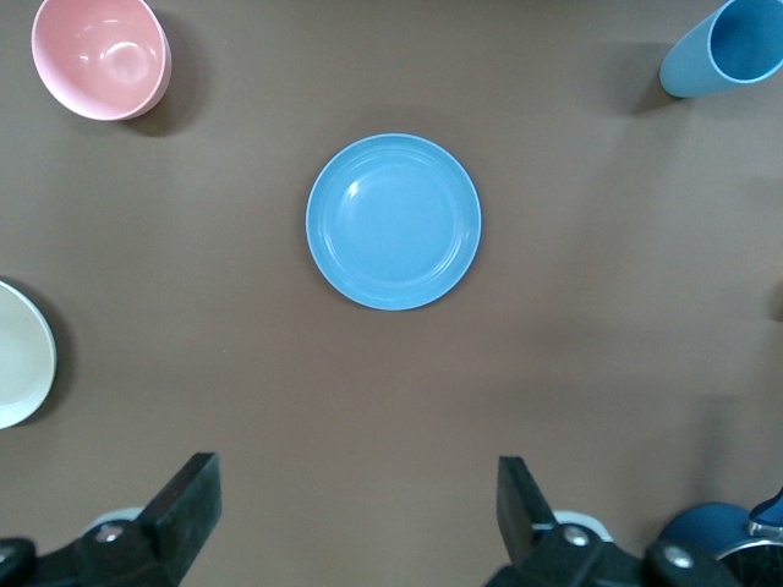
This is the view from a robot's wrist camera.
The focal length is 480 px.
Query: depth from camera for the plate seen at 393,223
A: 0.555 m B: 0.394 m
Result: A
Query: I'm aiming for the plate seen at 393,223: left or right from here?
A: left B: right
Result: B
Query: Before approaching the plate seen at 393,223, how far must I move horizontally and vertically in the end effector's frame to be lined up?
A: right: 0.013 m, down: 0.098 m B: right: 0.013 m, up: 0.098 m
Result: B
